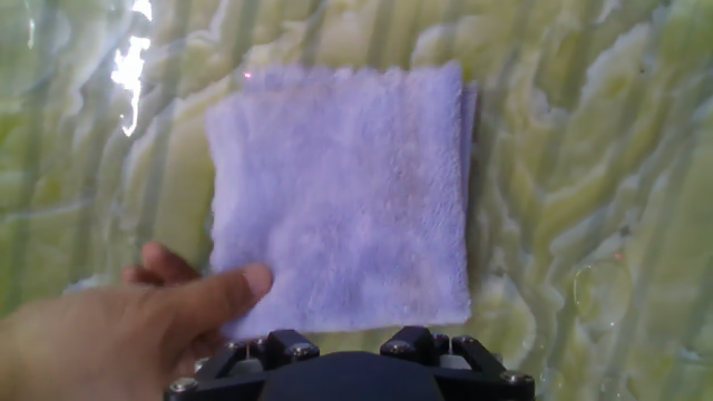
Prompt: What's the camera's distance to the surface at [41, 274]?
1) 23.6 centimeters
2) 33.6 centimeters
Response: 2

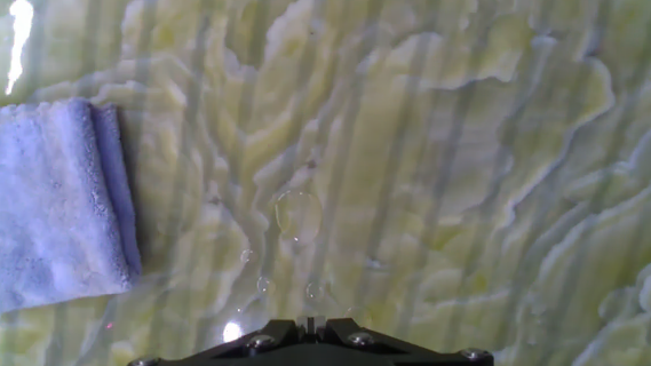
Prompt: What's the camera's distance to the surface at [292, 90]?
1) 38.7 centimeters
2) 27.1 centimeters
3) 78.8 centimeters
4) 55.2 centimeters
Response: 1

